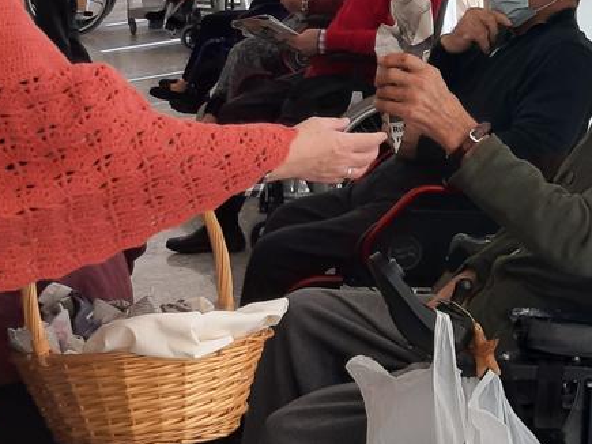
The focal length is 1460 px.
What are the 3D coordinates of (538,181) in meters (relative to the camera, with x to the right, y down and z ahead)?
(0.32, -0.05, 1.93)

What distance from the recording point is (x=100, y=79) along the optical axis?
1.50 metres

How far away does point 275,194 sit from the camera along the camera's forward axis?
4925 mm

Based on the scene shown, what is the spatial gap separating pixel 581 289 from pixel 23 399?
78 centimetres

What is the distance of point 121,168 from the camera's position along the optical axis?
1502 mm

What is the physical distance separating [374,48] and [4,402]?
263 cm

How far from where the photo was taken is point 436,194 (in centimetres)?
295

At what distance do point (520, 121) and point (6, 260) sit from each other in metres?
1.69

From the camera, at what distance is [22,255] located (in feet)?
4.92

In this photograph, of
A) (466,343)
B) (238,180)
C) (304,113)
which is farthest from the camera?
(304,113)

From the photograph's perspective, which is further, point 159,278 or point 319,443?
point 159,278

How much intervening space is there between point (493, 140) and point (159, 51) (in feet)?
27.0

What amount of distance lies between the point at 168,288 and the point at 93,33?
7.04 meters

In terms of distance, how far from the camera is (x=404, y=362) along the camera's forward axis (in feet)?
7.69

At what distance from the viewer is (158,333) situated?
1.66 meters

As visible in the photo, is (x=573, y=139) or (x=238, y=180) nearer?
(x=238, y=180)

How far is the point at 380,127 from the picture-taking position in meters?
3.91

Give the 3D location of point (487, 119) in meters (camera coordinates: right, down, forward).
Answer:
(0.42, -0.23, 3.19)

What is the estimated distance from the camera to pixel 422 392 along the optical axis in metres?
1.82

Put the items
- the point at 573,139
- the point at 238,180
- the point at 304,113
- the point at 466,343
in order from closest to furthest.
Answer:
1. the point at 238,180
2. the point at 466,343
3. the point at 573,139
4. the point at 304,113

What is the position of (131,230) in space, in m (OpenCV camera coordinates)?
(-0.17, 0.01, 1.53)

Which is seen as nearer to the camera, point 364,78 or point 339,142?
point 339,142

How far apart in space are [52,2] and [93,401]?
20.3 ft
